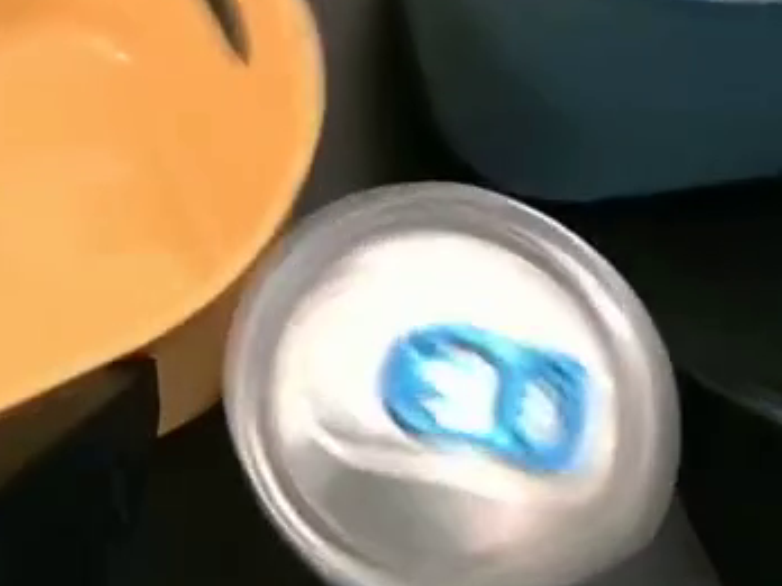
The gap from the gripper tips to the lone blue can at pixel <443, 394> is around 0.7 inches.
